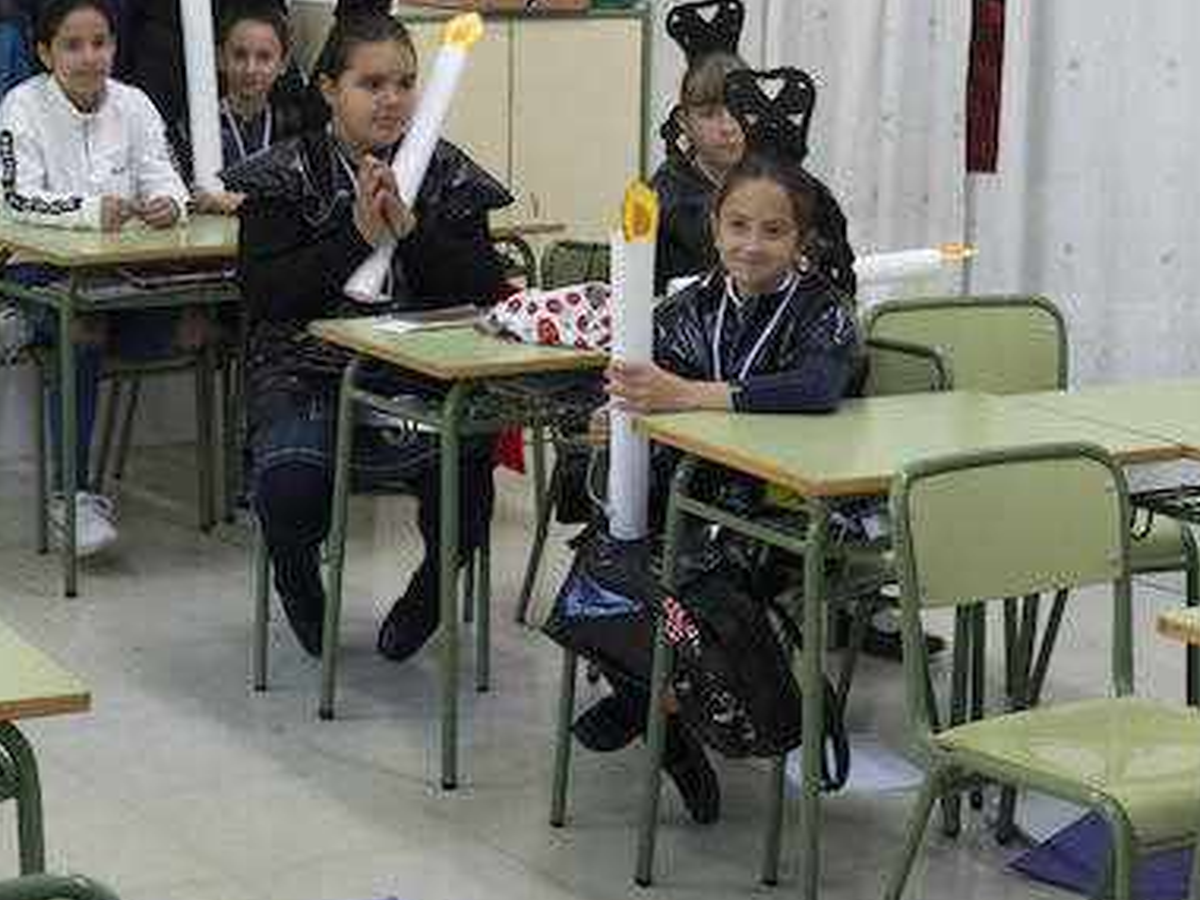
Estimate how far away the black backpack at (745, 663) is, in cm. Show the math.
Endpoints: (686, 571), (838, 790)
Physical size: about 39.5 cm
Apparent size = sqrt((838 - 686)^2 + (790 - 571)^2) = 267 px
Focal length: about 2570 px
Distance = focal length * physical size / apparent size = 2570 * 39.5 / 267 = 380.2 cm
